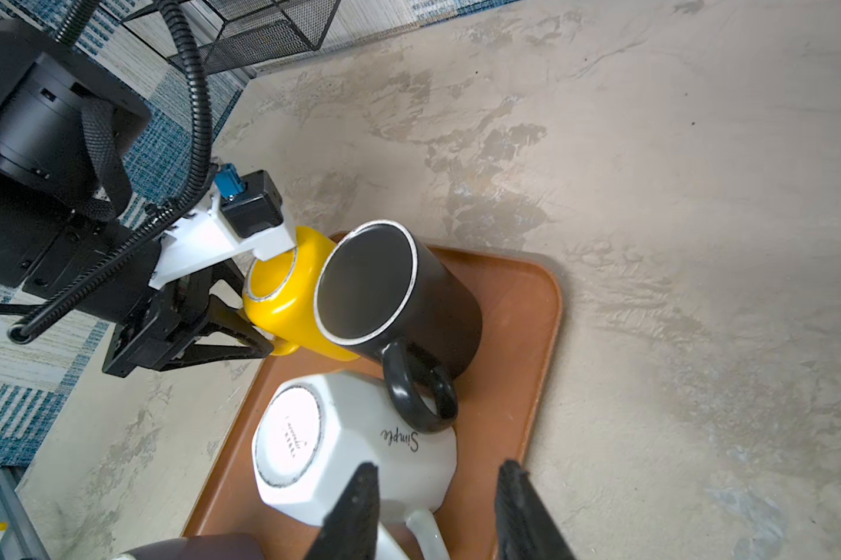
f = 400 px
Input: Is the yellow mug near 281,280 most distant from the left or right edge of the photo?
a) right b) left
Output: a
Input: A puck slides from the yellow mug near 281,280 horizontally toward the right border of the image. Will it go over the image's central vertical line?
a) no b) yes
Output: b
